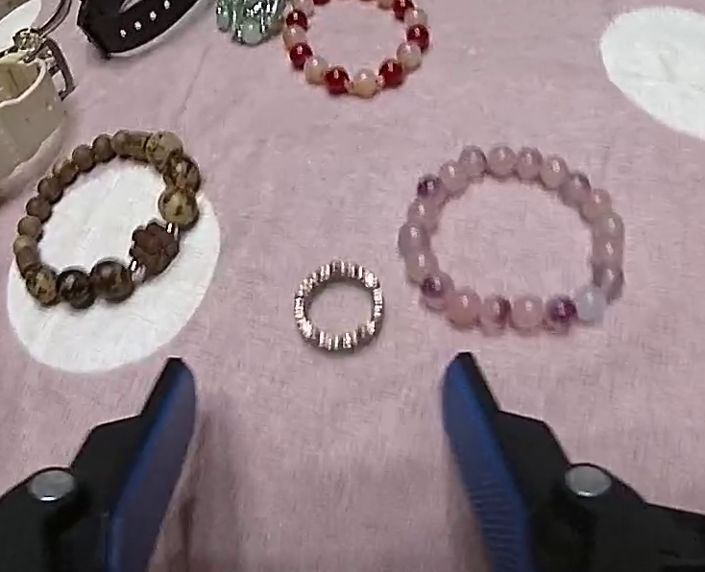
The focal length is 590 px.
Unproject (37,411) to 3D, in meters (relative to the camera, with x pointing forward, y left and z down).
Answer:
(0.142, 0.084, 0.036)

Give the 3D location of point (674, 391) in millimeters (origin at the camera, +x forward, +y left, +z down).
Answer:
(121, -74, 26)

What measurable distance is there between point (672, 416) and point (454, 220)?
7.5 centimetres

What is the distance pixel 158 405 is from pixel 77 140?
0.429 ft

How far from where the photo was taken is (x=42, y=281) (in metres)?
0.15

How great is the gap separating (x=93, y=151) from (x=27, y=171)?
3.2 centimetres

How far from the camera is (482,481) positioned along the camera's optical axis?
96mm

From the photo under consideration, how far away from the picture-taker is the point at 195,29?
0.21m

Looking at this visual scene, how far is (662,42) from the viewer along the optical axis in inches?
6.84

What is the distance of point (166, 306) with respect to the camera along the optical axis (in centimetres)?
15.2

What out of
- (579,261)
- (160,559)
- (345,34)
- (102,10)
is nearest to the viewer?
(160,559)

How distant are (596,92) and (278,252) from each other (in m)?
0.11

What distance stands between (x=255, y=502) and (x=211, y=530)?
0.01 metres

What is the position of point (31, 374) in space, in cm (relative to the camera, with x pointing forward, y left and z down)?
(14.7, 8.9, 2.7)

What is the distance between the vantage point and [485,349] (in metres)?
0.13

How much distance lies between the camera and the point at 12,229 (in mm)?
175

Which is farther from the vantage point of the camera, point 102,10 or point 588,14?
point 102,10

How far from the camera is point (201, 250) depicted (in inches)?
6.28

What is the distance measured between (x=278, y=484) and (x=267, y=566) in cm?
1.9

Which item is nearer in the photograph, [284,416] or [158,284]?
[284,416]

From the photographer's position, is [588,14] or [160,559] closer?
[160,559]

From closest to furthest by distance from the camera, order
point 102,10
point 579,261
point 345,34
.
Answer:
point 579,261, point 345,34, point 102,10

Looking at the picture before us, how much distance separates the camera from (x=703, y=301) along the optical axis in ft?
0.43
